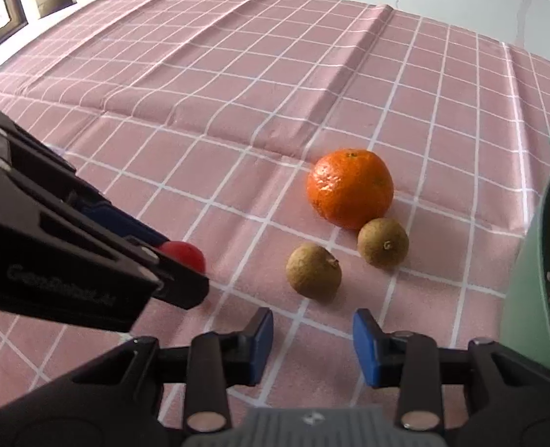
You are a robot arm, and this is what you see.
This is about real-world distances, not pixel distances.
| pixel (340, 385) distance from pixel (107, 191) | 192 mm |
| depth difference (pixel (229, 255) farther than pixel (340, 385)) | 45 mm |
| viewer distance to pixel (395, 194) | 217 mm |
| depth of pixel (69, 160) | 256 mm |
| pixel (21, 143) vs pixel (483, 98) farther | Pixel (483, 98) |
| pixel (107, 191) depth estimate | 233 mm |
